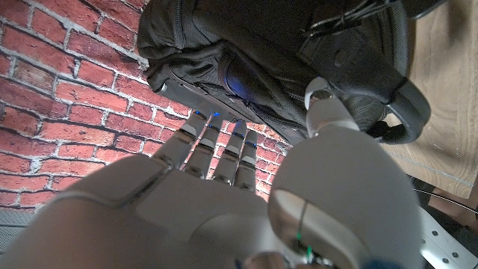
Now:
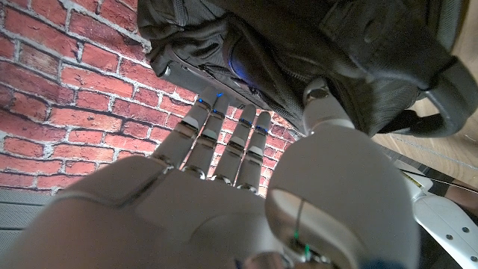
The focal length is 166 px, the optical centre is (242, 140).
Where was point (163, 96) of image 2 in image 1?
[158, 110]
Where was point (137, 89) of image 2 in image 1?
[131, 104]
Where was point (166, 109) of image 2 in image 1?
[160, 123]
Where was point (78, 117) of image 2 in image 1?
[69, 131]
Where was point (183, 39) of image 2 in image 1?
[180, 60]
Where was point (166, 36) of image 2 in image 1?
[164, 56]
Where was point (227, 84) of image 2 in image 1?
[220, 99]
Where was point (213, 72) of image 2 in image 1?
[208, 88]
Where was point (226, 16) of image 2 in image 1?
[220, 42]
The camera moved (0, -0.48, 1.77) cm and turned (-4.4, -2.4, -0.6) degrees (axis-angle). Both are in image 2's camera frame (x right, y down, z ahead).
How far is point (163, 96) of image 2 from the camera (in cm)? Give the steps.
In image 1: (158, 110)
Lens distortion: small
Without the rotation = (158, 110) rotated by (4.4, 2.4, 0.6) degrees = (166, 97)
Parallax in x = 166 − 163 = 3 px, too small to triangulate
Depth by eye ≈ 68.4 cm
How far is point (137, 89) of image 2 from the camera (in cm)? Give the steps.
In image 1: (131, 104)
Lens distortion: small
Without the rotation = (131, 104) rotated by (4.4, 2.4, 0.6) degrees = (139, 90)
Parallax in x = 139 − 137 = 2 px, too small to triangulate
Depth by eye ≈ 62.7 cm
